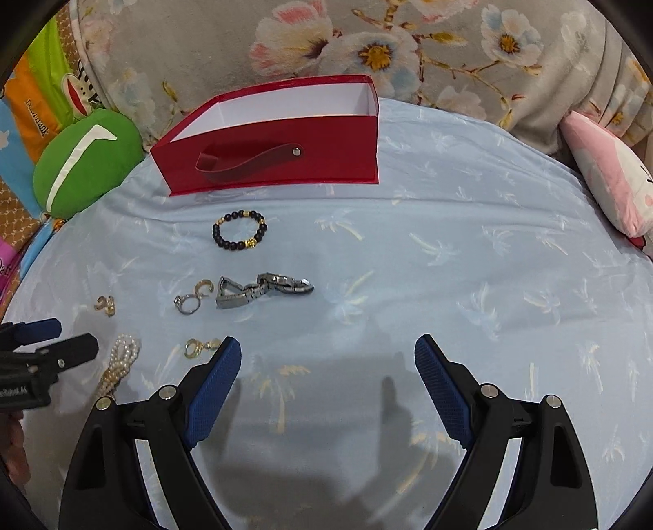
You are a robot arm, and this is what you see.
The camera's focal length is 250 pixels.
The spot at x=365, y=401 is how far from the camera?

13.3 cm

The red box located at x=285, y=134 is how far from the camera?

25.7 cm

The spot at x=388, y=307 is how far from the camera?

17.8 cm

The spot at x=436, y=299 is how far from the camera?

17.9 cm

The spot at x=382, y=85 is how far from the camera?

42.1 cm

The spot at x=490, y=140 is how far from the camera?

38.0 cm

